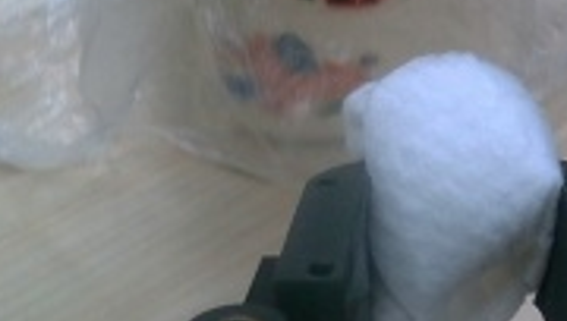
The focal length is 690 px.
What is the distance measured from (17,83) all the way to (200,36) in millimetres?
124

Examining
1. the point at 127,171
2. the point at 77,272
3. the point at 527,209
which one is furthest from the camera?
the point at 127,171

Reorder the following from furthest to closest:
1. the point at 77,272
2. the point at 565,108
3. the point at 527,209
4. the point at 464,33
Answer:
the point at 565,108 → the point at 77,272 → the point at 464,33 → the point at 527,209

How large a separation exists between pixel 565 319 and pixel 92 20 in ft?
0.596

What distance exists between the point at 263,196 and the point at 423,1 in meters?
0.101

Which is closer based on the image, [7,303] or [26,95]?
[7,303]

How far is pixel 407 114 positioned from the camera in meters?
0.097

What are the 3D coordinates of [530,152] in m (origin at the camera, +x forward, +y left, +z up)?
(0.092, -0.035, 0.001)

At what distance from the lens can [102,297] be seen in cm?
24.2

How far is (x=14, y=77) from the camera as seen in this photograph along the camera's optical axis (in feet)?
0.995

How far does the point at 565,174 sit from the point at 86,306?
18.6 cm

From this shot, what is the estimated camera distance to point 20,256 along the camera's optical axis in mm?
254

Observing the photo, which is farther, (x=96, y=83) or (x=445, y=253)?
(x=96, y=83)

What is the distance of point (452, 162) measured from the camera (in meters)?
0.092

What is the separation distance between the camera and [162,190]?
27.4cm

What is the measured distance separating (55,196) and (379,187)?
20.1 cm

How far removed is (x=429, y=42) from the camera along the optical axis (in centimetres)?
22.2

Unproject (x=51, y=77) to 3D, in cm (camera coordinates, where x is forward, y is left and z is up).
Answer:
(30.4, 9.4, 3.4)

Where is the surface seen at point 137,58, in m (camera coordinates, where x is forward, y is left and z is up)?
(0.220, 0.043, 0.031)

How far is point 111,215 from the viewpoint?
10.44 inches

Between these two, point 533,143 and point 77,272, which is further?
point 77,272

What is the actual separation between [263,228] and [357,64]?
0.248 feet

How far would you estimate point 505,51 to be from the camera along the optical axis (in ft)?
0.792
